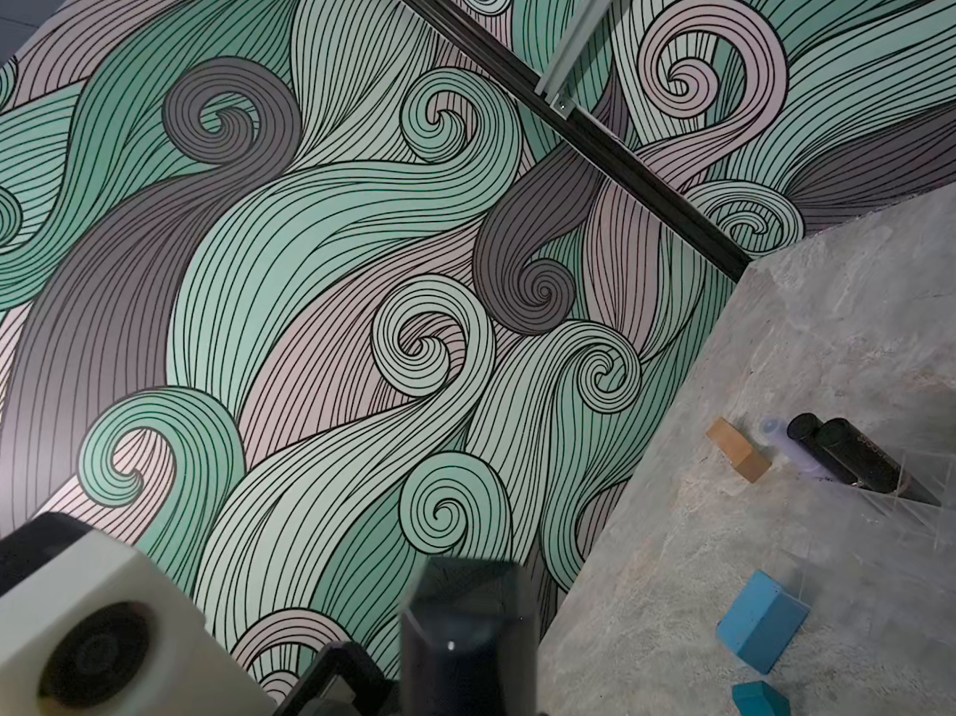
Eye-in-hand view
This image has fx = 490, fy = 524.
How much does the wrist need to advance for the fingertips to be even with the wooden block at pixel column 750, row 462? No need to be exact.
12 in

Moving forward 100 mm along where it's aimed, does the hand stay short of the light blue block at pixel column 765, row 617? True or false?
True

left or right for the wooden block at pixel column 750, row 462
Right

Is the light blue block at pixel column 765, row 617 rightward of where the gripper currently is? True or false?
True

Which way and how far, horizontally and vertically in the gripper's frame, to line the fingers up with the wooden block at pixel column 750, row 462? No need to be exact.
10 in to the right, then 7 in down

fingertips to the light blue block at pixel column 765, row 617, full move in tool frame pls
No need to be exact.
8 in to the right, then 8 in down, then 6 in forward

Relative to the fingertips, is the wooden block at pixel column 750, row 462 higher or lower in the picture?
Higher

